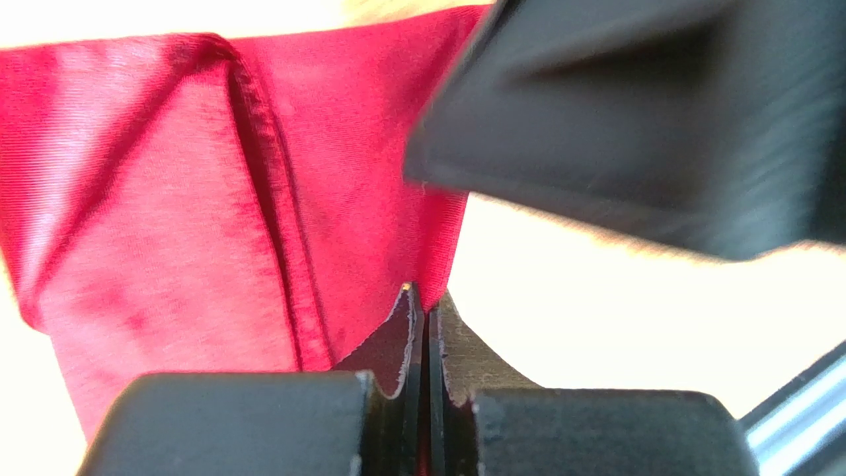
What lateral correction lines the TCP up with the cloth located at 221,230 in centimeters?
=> 7.0 centimeters to the left
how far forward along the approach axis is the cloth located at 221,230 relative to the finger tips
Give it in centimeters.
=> 1.5 centimeters
